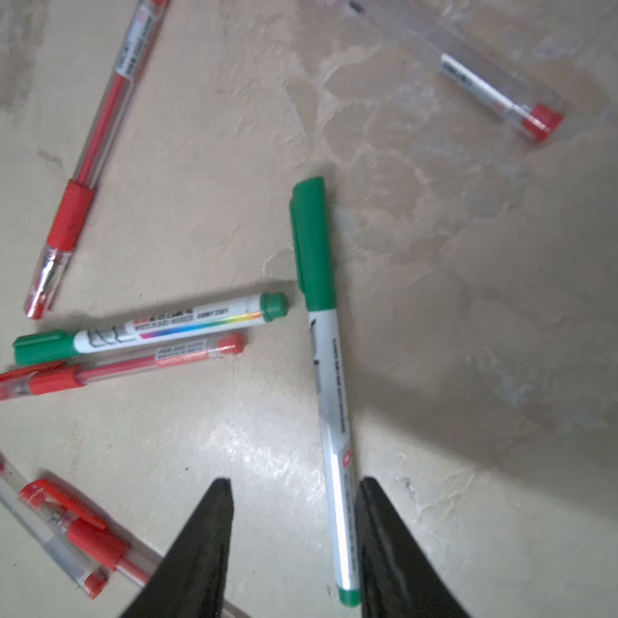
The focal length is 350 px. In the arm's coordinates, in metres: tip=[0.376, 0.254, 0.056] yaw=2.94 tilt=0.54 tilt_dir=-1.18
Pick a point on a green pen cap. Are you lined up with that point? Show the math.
Green pen cap: at (308, 204)
Spot straight below the gripper: (323, 455)
Error right in the image: about -0.006 m
Error up in the image: about 0.083 m
Image right, in the arm's axes = (cos(yaw), sin(yaw)) = (cos(2.94), sin(2.94)) = (-0.980, 0.200)
Image up, in the arm's axes = (-sin(yaw), cos(yaw)) = (-0.200, -0.980)
Move = error right * image right + error up * image up = -0.006 * (-0.980, 0.200) + 0.083 * (-0.200, -0.980) = (-0.011, -0.083) m
New position = tip + move = (0.376, 0.254) + (-0.011, -0.083) = (0.365, 0.171) m
Distance to move = sqrt((-0.011)^2 + (-0.083)^2) = 0.084 m
Lined up (within 0.02 m)? 0.084 >= 0.02, so no
